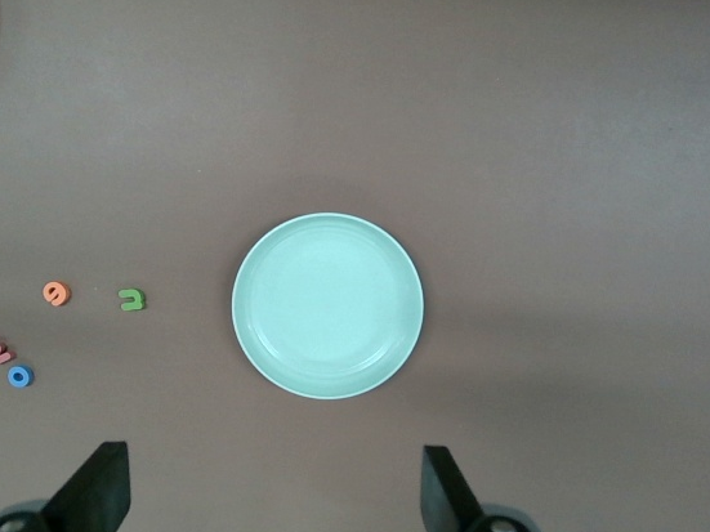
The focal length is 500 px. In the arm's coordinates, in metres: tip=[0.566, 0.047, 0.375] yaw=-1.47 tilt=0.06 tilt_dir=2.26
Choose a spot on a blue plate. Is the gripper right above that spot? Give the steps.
Blue plate: pixel (327, 295)
Where the gripper would land: (316, 279)
Offset right in the picture ≈ 0.012 m
Offset up in the picture ≈ -0.017 m
Picture right, in the arm's axes = (cos(yaw), sin(yaw)) = (cos(-1.47), sin(-1.47)) = (0.101, -0.995)
Picture up, in the arm's axes = (-sin(yaw), cos(yaw)) = (0.995, 0.101)
Move = offset right × picture right + offset up × picture up = 0.012 × (0.101, -0.995) + (-0.017) × (0.995, 0.101) = (-0.016, -0.014) m
New position = tip + move = (0.566, 0.047) + (-0.016, -0.014) = (0.550, 0.033) m
Length of the move = √((-0.016)² + (-0.014)²) = 0.021 m
Lined up (within 0.02 m)? 0.021 ≥ 0.02, so no
